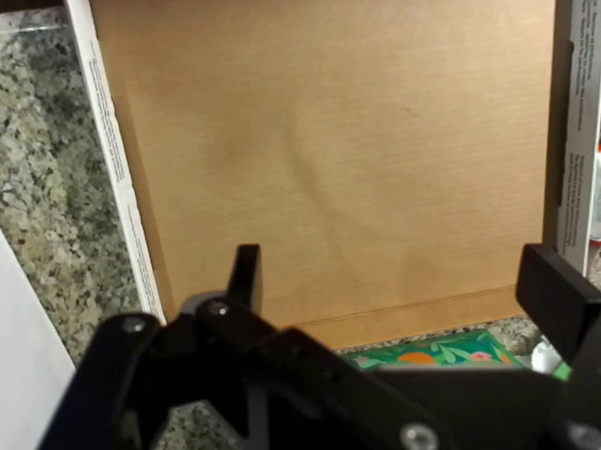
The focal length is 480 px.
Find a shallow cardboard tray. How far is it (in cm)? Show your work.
Pixel: (341, 144)
Endpoints: (108, 164), (592, 164)
Apparent span = 592 - 108 = 484 px
True span ≈ 41.1 cm
Depth = focal length · true span / apparent span = 480 · 41.1 / 484 = 40.8 cm
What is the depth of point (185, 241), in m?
0.42
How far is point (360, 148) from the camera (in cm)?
41.8
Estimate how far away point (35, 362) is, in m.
0.39
